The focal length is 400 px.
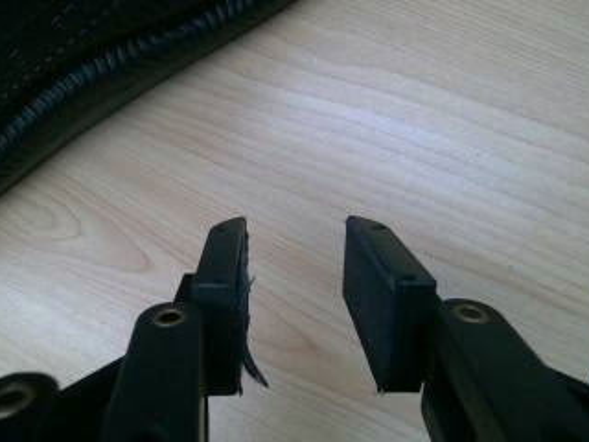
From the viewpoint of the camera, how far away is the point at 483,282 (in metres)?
0.171

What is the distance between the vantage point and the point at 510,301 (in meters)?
0.170

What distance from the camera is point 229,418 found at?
16.2cm

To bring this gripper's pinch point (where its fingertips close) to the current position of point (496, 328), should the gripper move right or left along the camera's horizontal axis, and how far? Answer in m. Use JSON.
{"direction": "right", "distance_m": 0.034}

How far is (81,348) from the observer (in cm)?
16.7

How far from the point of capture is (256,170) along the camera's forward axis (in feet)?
0.593

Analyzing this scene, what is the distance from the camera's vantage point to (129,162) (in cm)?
18.2

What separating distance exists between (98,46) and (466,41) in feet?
0.530

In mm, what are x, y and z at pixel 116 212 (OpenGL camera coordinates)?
(-82, 4, -178)

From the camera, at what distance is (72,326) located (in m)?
0.169

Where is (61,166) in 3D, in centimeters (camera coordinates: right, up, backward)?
(-11.1, 2.6, -18.2)

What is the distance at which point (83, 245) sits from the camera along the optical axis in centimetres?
17.5

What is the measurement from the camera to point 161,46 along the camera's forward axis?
16.2 centimetres

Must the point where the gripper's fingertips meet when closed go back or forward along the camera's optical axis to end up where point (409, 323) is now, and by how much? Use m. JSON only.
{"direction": "back", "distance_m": 0.036}

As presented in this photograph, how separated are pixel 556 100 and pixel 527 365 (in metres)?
0.166

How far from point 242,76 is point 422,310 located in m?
0.150

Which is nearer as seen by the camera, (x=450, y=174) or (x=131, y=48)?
(x=131, y=48)

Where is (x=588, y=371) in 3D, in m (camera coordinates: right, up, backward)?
(0.114, -0.059, -0.165)

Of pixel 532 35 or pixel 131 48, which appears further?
pixel 532 35

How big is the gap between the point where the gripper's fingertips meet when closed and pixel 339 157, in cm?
8.0

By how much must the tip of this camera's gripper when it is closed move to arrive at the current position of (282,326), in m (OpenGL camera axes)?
(-0.005, -0.038, -0.056)

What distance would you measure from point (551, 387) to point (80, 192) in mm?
186

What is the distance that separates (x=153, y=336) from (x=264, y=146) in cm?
13.0

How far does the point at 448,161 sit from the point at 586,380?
10.1 centimetres
